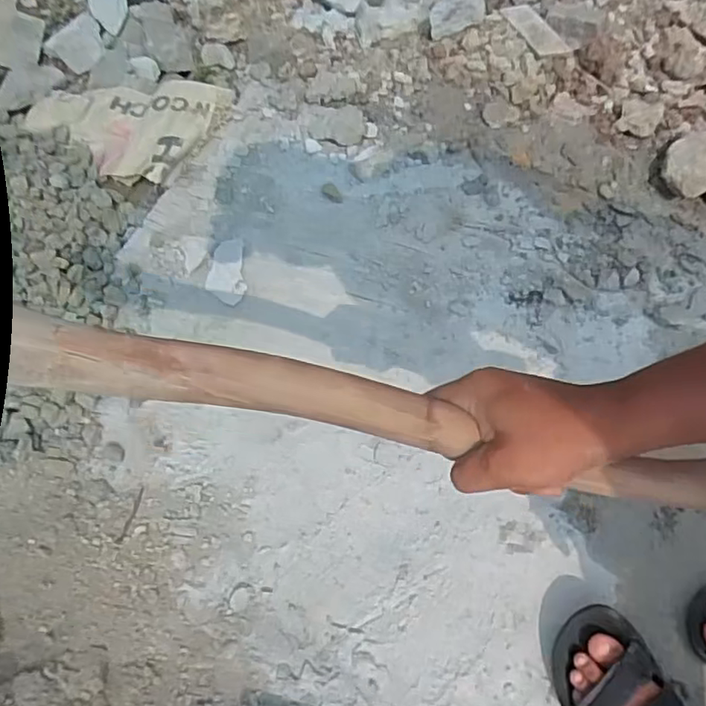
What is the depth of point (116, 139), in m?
0.958
